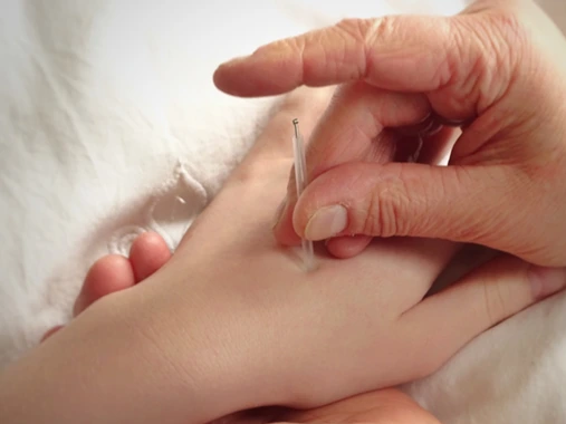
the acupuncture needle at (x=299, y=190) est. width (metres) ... 0.003
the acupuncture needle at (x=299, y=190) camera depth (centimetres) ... 31.9
